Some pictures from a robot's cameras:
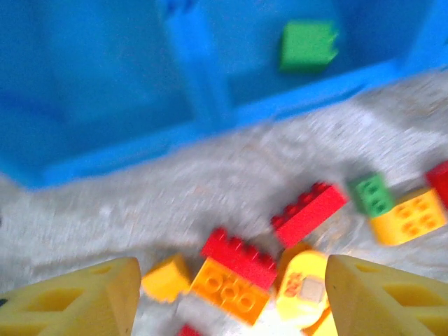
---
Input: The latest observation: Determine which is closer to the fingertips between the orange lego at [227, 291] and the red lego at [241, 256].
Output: The closer one is the red lego.
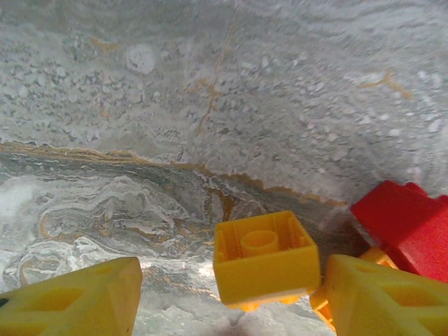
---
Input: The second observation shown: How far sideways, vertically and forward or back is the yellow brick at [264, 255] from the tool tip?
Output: It needs 1.0 cm to the right, 1.2 cm up and 0.5 cm back.
